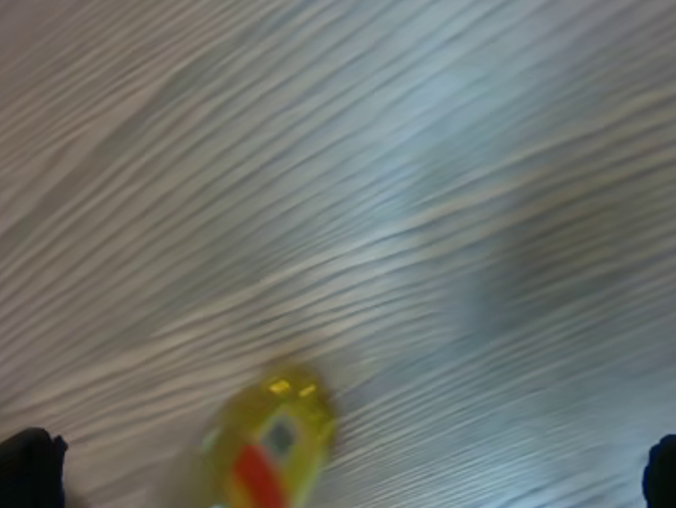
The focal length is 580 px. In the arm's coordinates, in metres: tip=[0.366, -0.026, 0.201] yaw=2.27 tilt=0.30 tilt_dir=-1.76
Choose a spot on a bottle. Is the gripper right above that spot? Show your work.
Bottle: pixel (237, 485)
Going straight down, the gripper lands at: (451, 239)
Gap right in the image ≈ -0.076 m
Gap up in the image ≈ -0.086 m
Image right, in the arm's axes = (cos(yaw), sin(yaw)) = (cos(2.27), sin(2.27)) = (-0.644, 0.765)
Image up, in the arm's axes = (-sin(yaw), cos(yaw)) = (-0.765, -0.644)
Move = gap right * image right + gap up * image up = -0.076 * (-0.644, 0.765) + (-0.086) * (-0.765, -0.644) = (0.115, -0.003) m
Goal = tip + move = (0.366, -0.026) + (0.115, -0.003) = (0.481, -0.029) m
Length of the move = sqrt(0.115^2 + (-0.003)^2) = 0.115 m
Lined up (within 0.02 m)? 0.115 >= 0.02, so no
